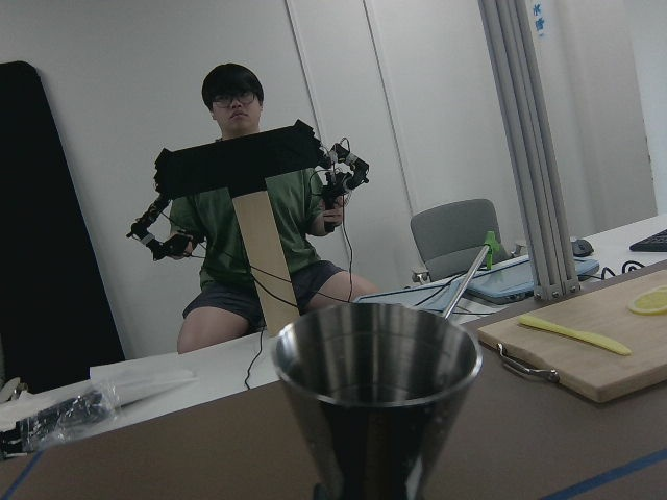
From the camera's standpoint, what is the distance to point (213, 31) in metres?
2.479

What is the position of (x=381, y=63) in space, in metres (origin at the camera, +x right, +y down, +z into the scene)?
(0.267, -1.056, 2.696)

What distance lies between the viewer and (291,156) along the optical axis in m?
1.288

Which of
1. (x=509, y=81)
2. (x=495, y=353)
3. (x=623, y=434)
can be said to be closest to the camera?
(x=623, y=434)

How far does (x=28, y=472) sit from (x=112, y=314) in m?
1.939

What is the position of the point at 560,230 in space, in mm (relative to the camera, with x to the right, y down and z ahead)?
(352, -34, 754)

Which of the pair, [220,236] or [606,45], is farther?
[606,45]

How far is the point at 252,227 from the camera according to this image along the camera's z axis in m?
1.284

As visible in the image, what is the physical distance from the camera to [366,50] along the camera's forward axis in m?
2.672

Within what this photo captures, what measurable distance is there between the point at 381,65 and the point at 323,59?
1.085ft

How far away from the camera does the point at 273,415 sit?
60.9cm

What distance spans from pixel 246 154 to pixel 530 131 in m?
0.746

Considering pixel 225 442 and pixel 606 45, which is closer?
pixel 225 442

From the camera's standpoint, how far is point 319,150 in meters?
1.314

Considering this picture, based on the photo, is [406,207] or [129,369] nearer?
[129,369]

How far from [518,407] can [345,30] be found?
8.371ft

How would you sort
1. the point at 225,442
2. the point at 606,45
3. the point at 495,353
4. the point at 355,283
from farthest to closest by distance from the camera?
1. the point at 606,45
2. the point at 355,283
3. the point at 495,353
4. the point at 225,442

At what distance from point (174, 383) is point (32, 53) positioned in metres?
2.027

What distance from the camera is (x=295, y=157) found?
1.291 metres

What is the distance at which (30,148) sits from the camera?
219.2cm

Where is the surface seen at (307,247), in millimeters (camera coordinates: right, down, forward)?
(-96, -20, 1782)

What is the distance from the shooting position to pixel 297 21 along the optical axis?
2.581m

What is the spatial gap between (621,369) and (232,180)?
39.44 inches
